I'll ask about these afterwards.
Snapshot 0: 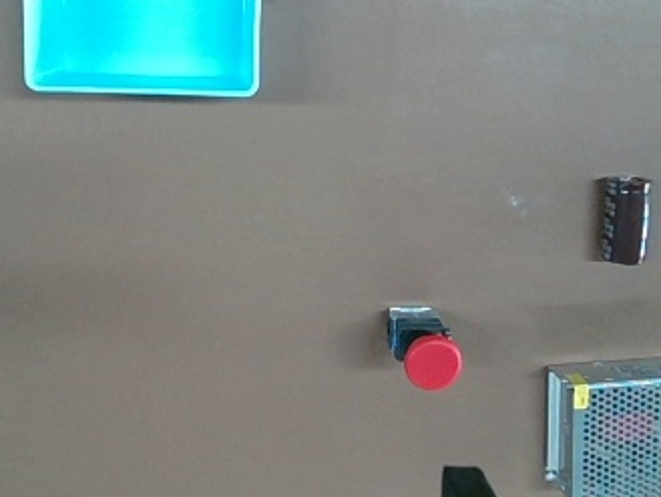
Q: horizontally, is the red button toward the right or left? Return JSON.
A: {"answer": "right"}
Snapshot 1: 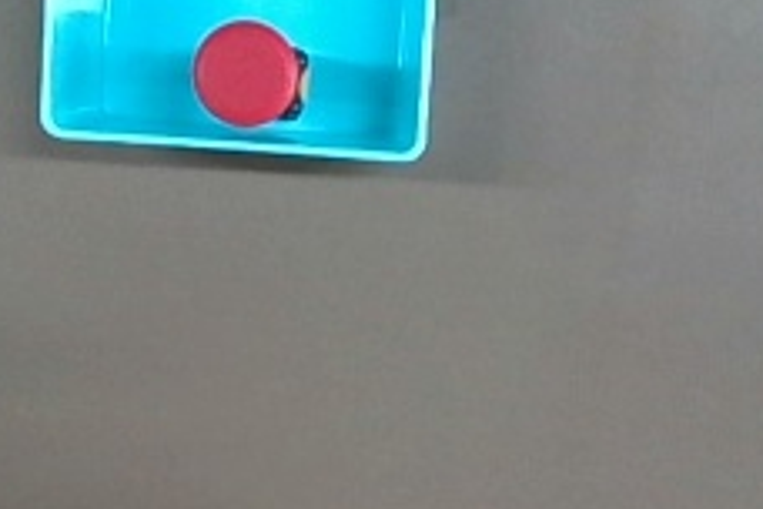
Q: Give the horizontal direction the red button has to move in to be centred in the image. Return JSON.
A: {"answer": "right"}
